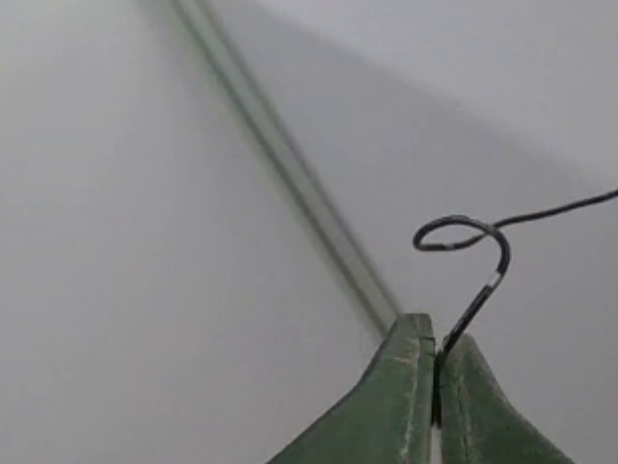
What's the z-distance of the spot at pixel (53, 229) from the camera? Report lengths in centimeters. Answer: I'd say 57.3 centimeters.
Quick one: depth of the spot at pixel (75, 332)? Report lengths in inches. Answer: 21.6 inches.
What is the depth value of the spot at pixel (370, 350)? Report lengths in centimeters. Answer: The camera is 79.9 centimeters from the spot at pixel (370, 350).
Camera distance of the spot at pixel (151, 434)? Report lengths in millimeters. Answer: I'd estimate 559 millimeters.
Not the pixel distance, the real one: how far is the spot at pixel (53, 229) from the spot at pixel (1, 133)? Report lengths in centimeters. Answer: Around 6.8 centimeters, point to point.
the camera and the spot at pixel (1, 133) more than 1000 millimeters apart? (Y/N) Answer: N.
